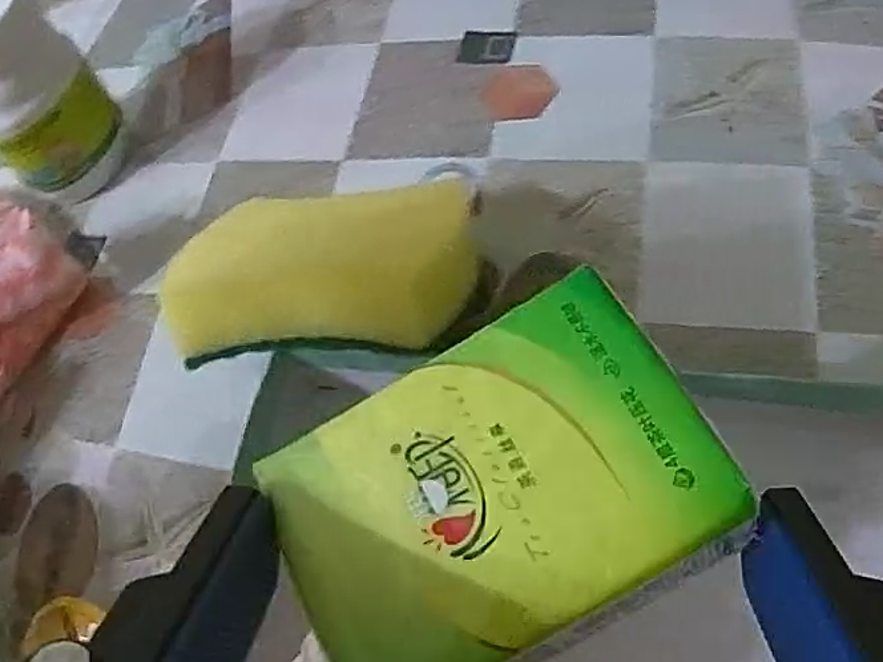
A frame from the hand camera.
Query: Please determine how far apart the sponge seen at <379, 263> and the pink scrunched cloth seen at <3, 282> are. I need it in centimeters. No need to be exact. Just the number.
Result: 17
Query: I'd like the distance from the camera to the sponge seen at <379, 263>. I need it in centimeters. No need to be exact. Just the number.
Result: 23
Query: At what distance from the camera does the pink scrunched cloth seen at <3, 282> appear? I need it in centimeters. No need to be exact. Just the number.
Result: 28
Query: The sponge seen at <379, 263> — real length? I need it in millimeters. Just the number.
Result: 100
